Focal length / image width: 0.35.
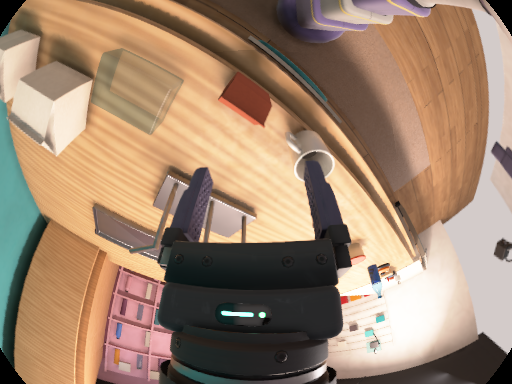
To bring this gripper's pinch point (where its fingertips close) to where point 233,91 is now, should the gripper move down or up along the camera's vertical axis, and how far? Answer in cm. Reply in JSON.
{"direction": "up", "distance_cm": 13.5}

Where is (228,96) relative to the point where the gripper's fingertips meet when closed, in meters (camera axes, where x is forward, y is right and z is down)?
(0.105, -0.040, -0.124)

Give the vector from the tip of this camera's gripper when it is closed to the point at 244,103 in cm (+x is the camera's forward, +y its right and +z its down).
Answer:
(11.9, -1.8, -11.8)

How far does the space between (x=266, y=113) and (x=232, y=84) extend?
0.07m

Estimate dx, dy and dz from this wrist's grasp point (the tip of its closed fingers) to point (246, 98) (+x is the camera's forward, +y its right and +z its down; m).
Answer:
(0.122, -0.015, -0.129)

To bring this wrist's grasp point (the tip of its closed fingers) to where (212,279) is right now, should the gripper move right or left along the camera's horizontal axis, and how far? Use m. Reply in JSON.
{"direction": "left", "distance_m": 0.017}

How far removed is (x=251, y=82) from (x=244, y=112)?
10.6cm

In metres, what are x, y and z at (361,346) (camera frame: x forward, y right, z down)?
(2.779, 2.642, 3.868)

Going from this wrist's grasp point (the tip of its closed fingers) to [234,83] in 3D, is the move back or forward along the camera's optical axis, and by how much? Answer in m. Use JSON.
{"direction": "forward", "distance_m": 0.111}

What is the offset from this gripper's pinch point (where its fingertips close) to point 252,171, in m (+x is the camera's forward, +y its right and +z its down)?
(0.358, -0.010, -0.041)

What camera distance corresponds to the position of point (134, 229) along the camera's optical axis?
0.71 m

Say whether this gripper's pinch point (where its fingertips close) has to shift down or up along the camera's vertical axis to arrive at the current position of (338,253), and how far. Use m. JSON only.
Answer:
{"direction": "down", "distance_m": 0.042}

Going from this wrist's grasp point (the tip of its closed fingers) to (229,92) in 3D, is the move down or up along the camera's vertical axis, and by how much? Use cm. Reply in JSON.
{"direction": "up", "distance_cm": 13.2}

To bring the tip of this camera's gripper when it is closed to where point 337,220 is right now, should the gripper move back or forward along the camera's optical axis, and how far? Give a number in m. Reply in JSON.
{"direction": "back", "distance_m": 0.046}

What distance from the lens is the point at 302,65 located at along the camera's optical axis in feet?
3.29

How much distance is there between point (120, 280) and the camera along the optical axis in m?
2.49

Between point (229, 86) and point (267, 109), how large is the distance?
0.07 meters

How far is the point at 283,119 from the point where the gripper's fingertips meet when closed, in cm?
29.5

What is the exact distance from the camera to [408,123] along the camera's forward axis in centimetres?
123.5

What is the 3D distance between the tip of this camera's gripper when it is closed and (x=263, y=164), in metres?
0.35
